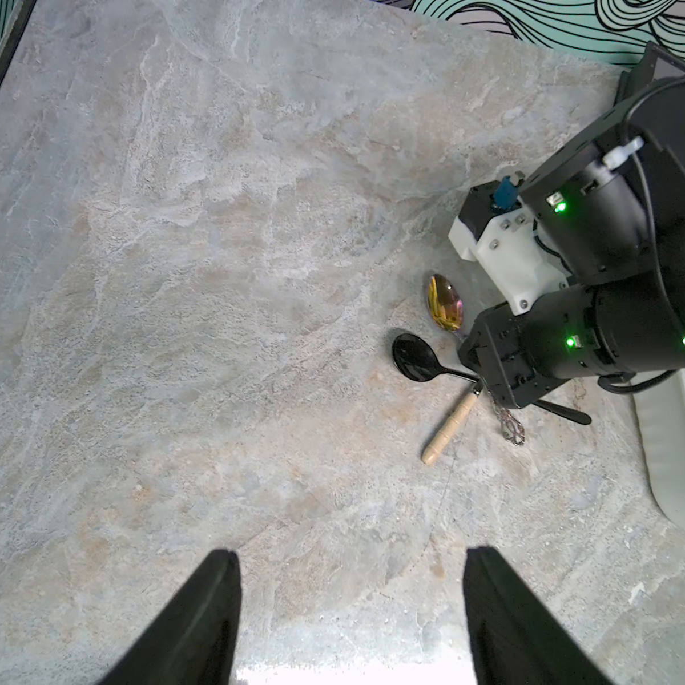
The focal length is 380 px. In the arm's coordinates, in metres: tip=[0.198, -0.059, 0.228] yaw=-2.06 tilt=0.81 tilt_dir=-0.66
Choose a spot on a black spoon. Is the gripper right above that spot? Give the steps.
Black spoon: at (419, 365)
Where the gripper would land: (306, 512)
Gap right in the image: about 0.097 m
Gap up in the image: about 0.115 m
Image right, in the arm's axes = (cos(yaw), sin(yaw)) = (cos(-2.06), sin(-2.06)) = (-0.470, -0.883)
Image up, in the arm's axes = (-sin(yaw), cos(yaw)) = (0.883, -0.470)
Move = gap right * image right + gap up * image up = 0.097 * (-0.470, -0.883) + 0.115 * (0.883, -0.470) = (0.056, -0.140) m
Goal = tip + move = (0.198, -0.059) + (0.056, -0.140) = (0.254, -0.199) m
Length of the move = sqrt(0.056^2 + (-0.140)^2) = 0.151 m
Lined up (within 0.02 m)? 0.151 >= 0.02, so no
